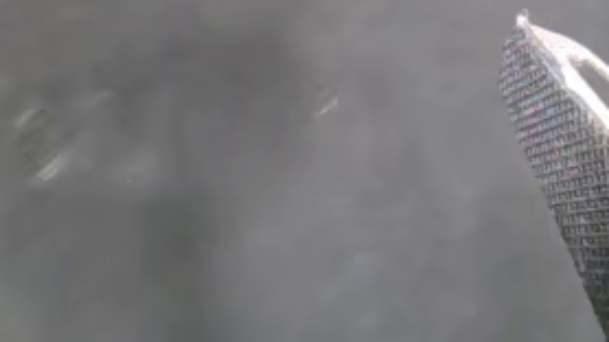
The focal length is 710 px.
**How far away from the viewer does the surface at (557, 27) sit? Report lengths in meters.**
0.285 meters

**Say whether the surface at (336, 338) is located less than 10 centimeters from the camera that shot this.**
no

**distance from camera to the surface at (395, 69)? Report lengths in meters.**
0.260 meters

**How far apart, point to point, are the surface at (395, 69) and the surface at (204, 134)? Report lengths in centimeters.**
7.5 centimeters

